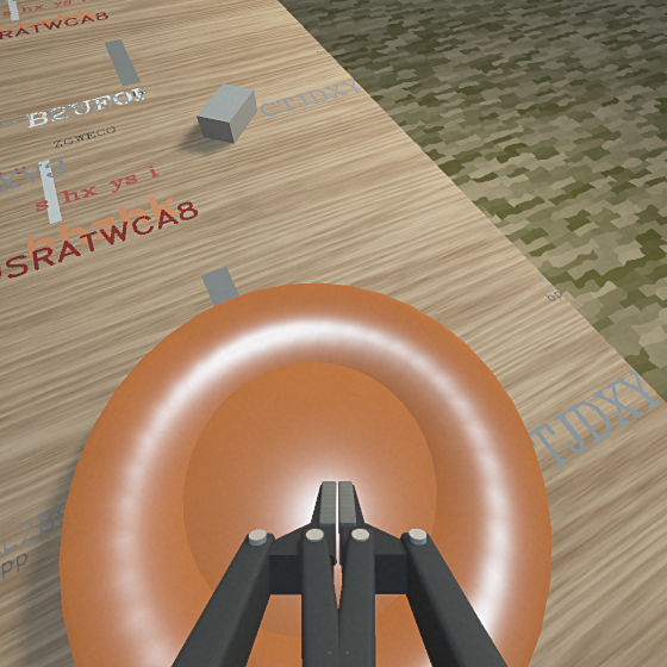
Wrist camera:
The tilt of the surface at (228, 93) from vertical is 90°.
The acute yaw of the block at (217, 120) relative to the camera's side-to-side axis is 73°.
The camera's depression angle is 62°.
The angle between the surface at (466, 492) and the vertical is 69°.
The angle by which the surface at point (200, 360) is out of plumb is 76°.
